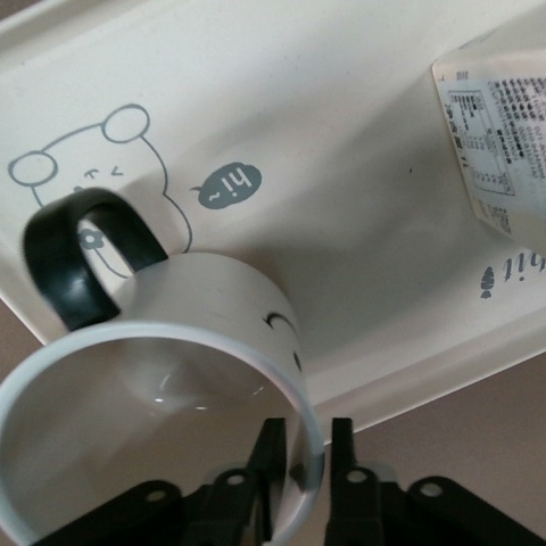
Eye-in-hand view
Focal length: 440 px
TCP approach distance the tray seen at (271, 133): 1 in
gripper-frame offset to the cup seen at (163, 383): left: 3 in, up: 0 in and forward: 2 in
the black handle seen at (61, 272) lateral side vs the fingertips: left
